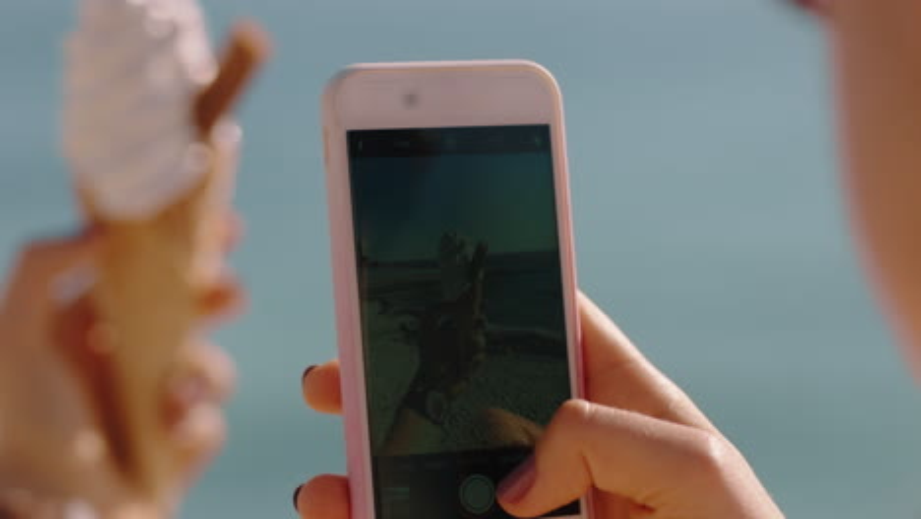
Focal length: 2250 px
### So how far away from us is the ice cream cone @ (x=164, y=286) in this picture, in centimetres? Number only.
78.3

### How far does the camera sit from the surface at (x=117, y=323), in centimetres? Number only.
78.1

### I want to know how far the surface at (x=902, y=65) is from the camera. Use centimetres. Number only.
83.7

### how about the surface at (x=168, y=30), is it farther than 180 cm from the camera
no

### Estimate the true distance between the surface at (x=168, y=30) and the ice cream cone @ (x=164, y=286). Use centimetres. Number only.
8.9

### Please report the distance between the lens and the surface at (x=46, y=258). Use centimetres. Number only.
77.2

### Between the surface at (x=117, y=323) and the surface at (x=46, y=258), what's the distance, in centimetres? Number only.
3.4

